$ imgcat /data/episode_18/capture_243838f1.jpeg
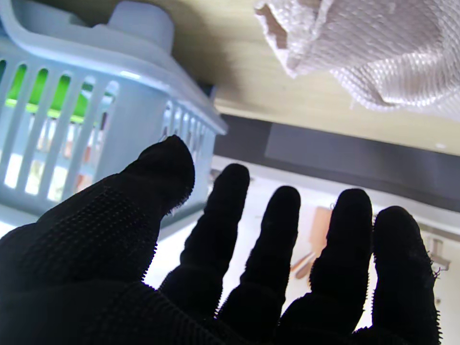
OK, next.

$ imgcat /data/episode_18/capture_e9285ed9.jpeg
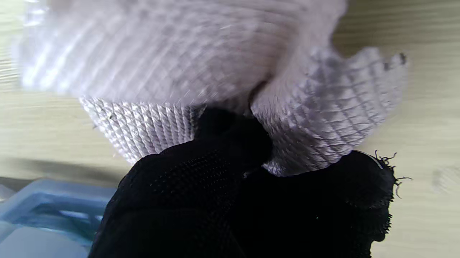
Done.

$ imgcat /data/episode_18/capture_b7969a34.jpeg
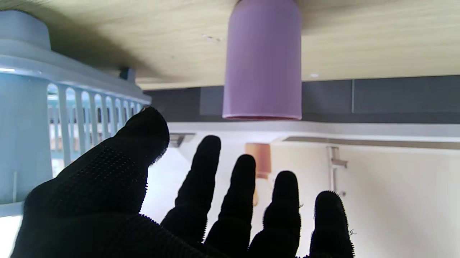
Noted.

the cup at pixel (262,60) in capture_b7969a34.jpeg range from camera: 5.7 inches
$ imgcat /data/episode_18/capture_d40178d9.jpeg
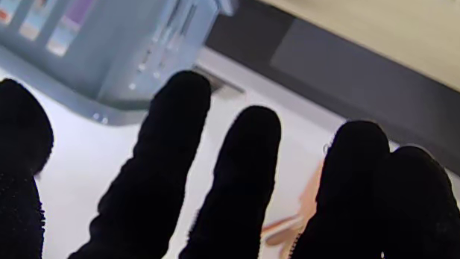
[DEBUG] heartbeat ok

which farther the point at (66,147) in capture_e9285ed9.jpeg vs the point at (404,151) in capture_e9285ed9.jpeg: The point at (66,147) in capture_e9285ed9.jpeg
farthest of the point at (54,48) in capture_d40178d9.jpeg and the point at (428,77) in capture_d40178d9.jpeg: The point at (428,77) in capture_d40178d9.jpeg
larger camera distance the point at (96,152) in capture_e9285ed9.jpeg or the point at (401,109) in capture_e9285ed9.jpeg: The point at (96,152) in capture_e9285ed9.jpeg
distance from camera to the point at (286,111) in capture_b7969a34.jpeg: 5.7 inches
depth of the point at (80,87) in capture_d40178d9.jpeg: 9.1 inches
